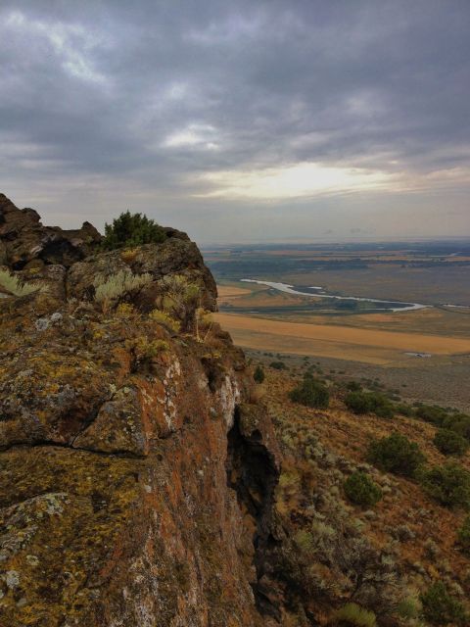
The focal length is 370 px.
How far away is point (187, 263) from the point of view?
14.5 meters

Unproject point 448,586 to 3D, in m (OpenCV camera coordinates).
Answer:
(8.48, 10.81, 14.81)

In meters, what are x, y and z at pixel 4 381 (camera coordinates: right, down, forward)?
(-2.91, 0.86, 4.72)

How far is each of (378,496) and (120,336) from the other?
58.3 feet

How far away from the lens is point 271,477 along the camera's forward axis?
33.0 ft

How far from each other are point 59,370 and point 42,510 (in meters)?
1.89

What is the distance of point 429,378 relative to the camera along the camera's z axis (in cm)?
6600

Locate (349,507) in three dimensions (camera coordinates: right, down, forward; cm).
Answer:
(543, 925, 1778)

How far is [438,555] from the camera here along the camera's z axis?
54.2 ft

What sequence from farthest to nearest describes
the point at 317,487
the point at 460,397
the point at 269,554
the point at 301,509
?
1. the point at 460,397
2. the point at 317,487
3. the point at 301,509
4. the point at 269,554

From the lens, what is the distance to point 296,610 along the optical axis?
8953mm

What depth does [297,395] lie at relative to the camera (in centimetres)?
3350

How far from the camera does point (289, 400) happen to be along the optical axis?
33.8 metres

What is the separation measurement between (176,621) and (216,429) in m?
4.10

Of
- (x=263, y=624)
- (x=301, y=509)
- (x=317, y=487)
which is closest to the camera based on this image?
(x=263, y=624)

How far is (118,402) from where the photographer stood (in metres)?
4.98

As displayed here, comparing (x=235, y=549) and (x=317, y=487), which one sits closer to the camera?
(x=235, y=549)

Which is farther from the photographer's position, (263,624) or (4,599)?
(263,624)

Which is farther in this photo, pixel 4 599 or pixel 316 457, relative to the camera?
pixel 316 457

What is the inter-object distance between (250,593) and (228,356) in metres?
5.44

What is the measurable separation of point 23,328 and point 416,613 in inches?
570

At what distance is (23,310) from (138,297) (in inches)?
192

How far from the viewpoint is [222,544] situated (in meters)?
6.02
